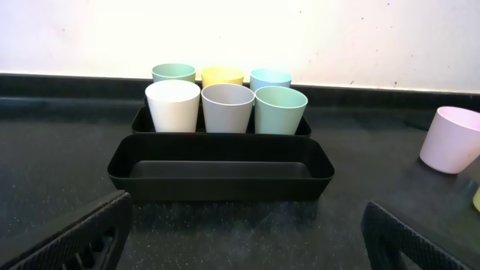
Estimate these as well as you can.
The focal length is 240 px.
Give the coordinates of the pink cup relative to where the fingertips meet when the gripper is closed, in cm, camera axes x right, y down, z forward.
(31.9, -2.8, 25.7)
